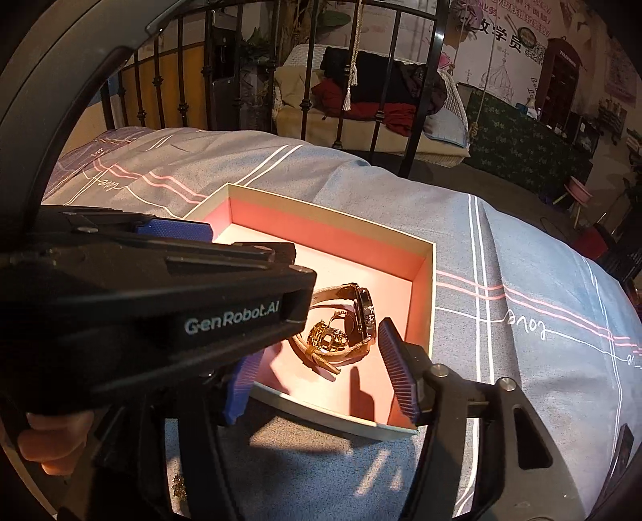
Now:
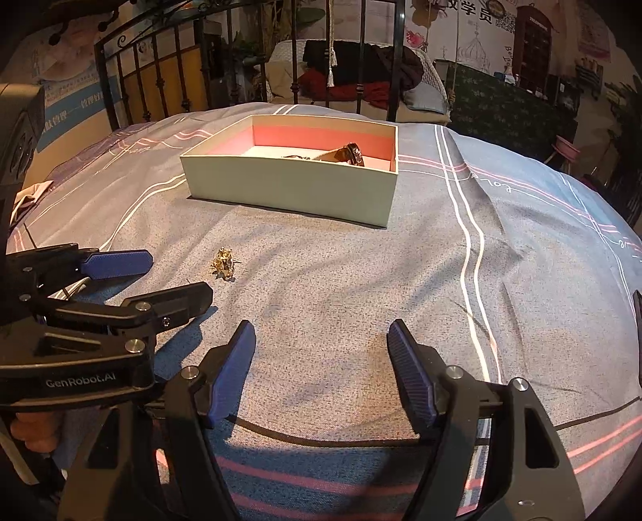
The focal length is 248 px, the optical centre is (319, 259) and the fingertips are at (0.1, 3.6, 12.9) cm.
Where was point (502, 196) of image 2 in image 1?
[534, 360]
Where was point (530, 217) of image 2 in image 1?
[554, 387]
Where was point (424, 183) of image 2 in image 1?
[451, 339]
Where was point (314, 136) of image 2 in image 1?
[313, 230]
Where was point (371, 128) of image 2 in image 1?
[396, 239]
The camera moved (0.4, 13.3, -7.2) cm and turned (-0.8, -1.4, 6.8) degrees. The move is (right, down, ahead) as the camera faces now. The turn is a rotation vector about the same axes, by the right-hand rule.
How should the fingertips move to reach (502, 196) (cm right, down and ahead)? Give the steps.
Match in image 1: (534, 360)
Lens distortion: too large to triangulate
Depth by eye: about 21.4 cm
Right of the camera: about 20.4 cm
Down from the camera: about -7.1 cm
From the fingertips = (right, down, depth) - fingertips = (20.4, -7.1, 21.4) - (0.1, 3.6, 12.9) = (20.3, -10.7, 8.5) cm
Between the fingers? no
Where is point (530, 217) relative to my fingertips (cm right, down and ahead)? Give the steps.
Match in image 1: (554, 387)
Lens distortion: too large to triangulate
Depth by eye: about 19.0 cm
Right of the camera: about 22.5 cm
Down from the camera: about -4.5 cm
From the fingertips = (right, down, depth) - fingertips = (22.5, -4.5, 19.0) - (0.1, 3.6, 12.9) = (22.4, -8.1, 6.1) cm
Between the fingers? no
